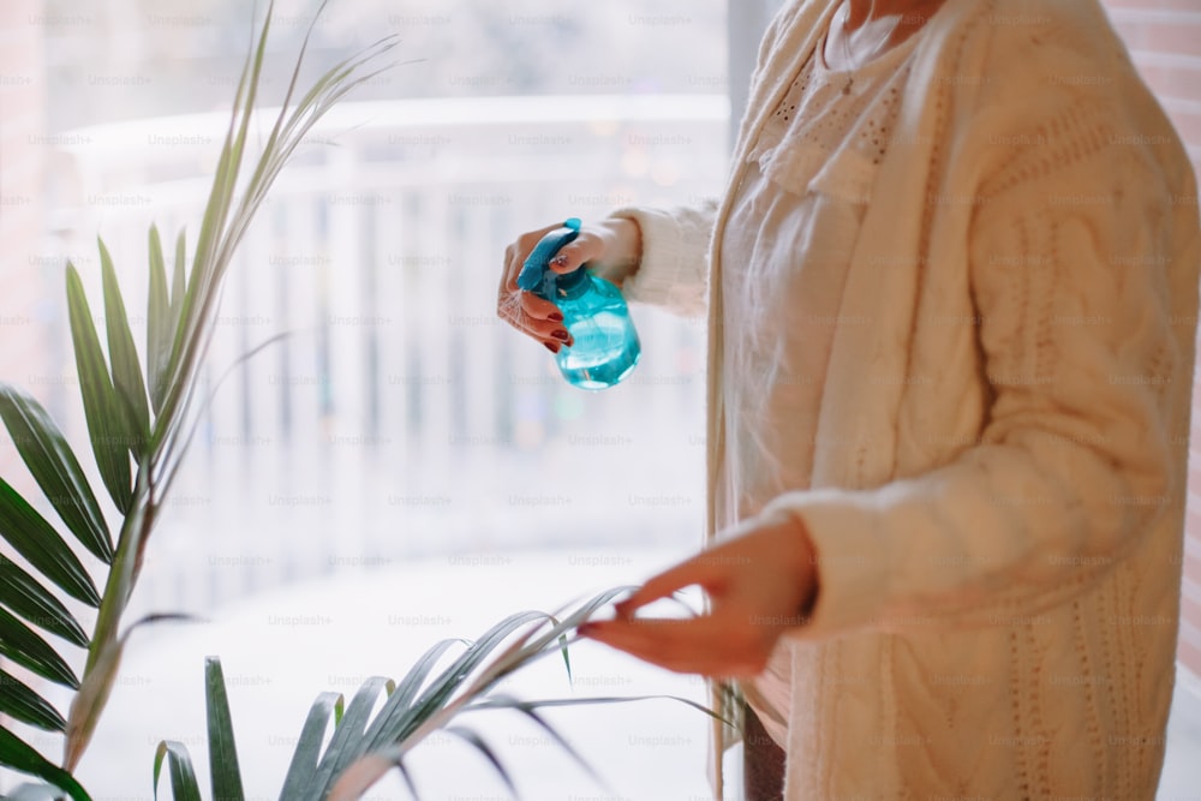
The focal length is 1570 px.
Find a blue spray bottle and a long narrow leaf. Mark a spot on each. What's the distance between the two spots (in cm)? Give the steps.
Blue spray bottle: pixel (584, 315), depth ≈ 145.0 cm
Long narrow leaf: pixel (99, 399), depth ≈ 133.1 cm
Difference across the image ≈ 41.7 cm
Depth difference = 145.0 - 133.1 = 11.9 cm
Total distance = √(difference across the image² + depth difference²) = √(41.7² + 11.9²) = 43.4 cm
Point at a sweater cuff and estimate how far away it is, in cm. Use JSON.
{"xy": [840, 560], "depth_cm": 101.4}
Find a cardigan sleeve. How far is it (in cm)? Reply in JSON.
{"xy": [671, 257], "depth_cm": 149.4}
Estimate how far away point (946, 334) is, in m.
1.14
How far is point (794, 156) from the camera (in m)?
1.25
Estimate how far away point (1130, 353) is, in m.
1.07
